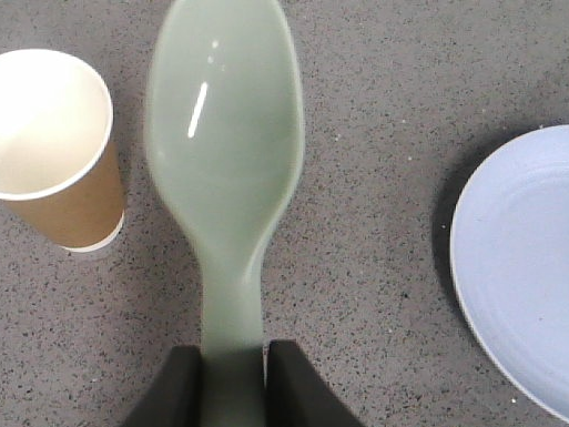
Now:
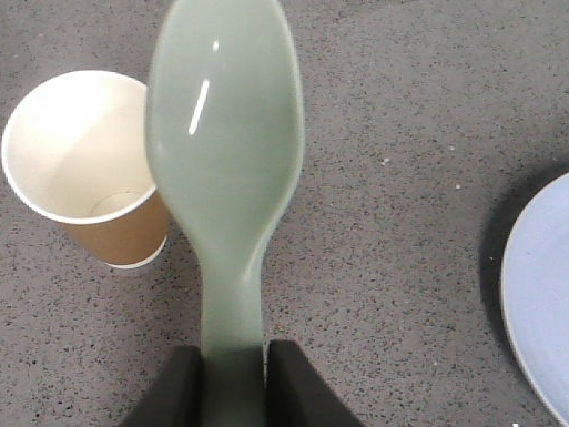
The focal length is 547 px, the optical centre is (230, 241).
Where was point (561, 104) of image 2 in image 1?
[510, 74]
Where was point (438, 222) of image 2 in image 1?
[391, 194]
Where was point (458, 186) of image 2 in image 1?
[410, 158]
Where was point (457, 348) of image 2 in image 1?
[411, 315]
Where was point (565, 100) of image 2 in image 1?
[513, 70]
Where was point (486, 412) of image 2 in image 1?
[440, 375]
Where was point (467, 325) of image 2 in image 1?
[420, 292]
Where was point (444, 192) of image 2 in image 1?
[396, 164]
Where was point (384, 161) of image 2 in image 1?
[337, 136]
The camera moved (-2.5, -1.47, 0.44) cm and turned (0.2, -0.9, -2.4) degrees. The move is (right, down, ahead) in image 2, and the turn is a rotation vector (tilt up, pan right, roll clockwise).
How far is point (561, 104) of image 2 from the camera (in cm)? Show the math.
Same point in image 1: (510, 74)
Lens distortion: small
Corrected for the turn = (510, 74) rotated by (-0.2, 0.9, 2.4) degrees = (527, 87)
Parallax in x = 527 − 561 = -34 px
Pixels from centre = 527 − 230 = 297 px
Depth = (focal length × move right − pixels from centre × move ahead) ÷ parallax = (547 × (-2.5) − 297 × 0.44) ÷ (-34) = (-1367.5 − 130.68) ÷ (-34) = -1498.18 ÷ (-34) = 44.1 cm
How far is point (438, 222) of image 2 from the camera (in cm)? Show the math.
Same point in image 1: (391, 194)
Lens distortion: small
Corrected for the turn = (391, 194) rotated by (-0.2, 0.9, 2.4) degrees = (402, 203)
Parallax in x = 402 − 438 = -36 px
Pixels from centre = 402 − 230 = 172 px
Depth = (focal length × move right − pixels from centre × move ahead) ÷ parallax = (547 × (-2.5) − 172 × 0.44) ÷ (-36) = (-1367.5 − 75.68) ÷ (-36) = -1443.18 ÷ (-36) = 40.1 cm
